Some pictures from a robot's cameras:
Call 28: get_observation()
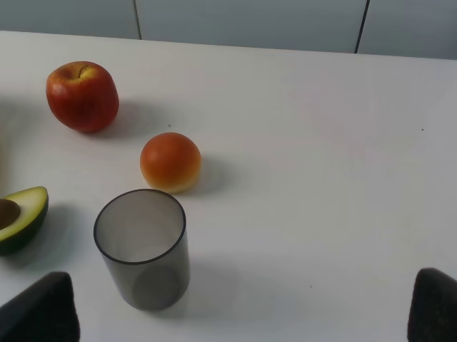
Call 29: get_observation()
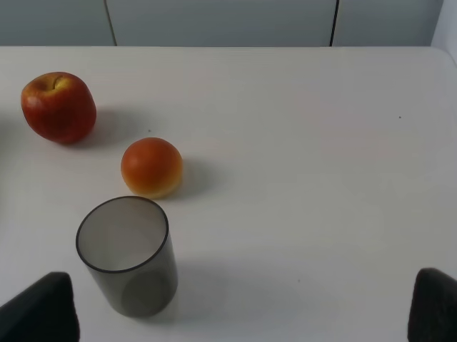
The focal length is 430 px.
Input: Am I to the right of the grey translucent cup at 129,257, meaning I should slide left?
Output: yep
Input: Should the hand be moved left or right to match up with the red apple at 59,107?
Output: left
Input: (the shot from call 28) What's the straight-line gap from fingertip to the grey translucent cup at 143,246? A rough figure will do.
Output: roughly 0.29 meters
